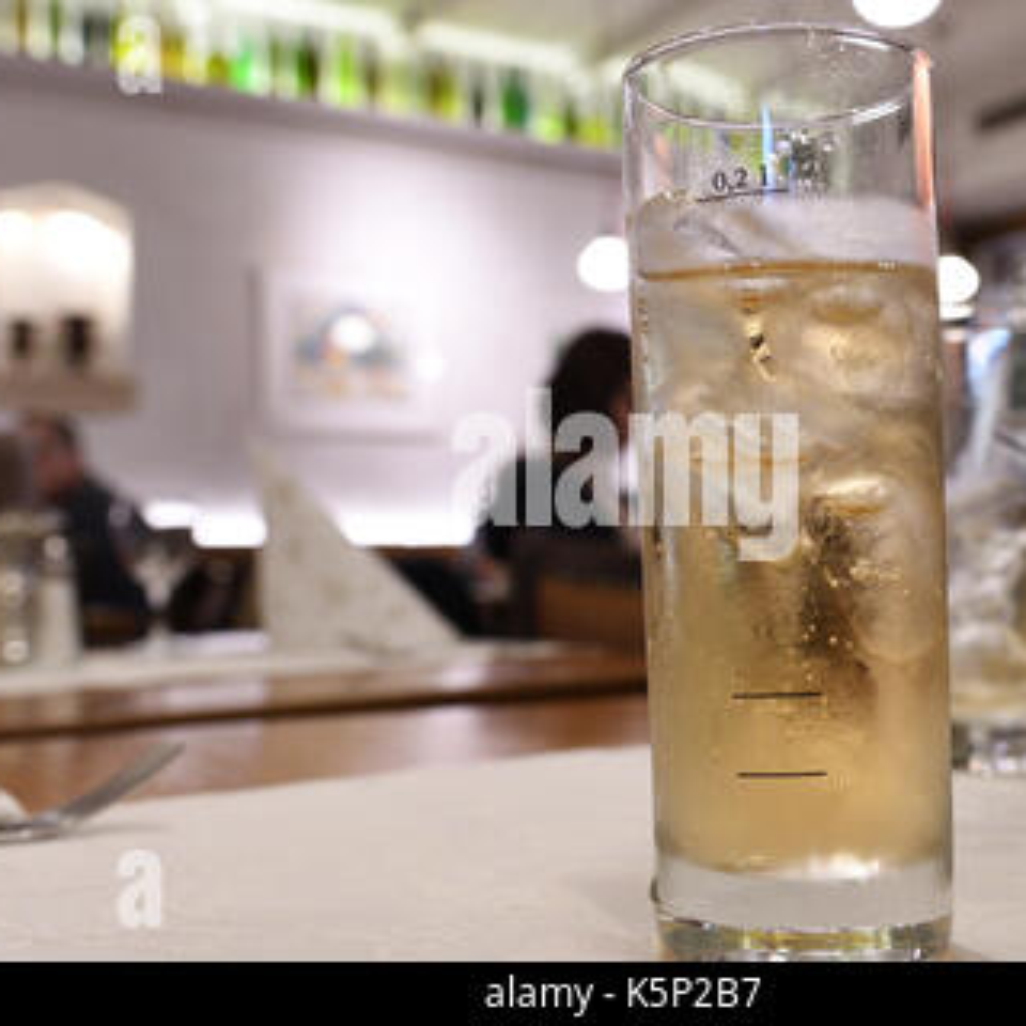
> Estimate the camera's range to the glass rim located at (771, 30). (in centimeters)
Somewhere near 41 cm.
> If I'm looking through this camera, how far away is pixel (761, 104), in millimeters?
Somewhere near 400 mm.
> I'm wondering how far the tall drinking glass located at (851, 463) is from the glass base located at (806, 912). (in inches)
I'd say 3 in.
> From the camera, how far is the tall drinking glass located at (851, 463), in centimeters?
Around 40 cm.
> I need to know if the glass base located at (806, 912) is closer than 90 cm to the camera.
Yes.
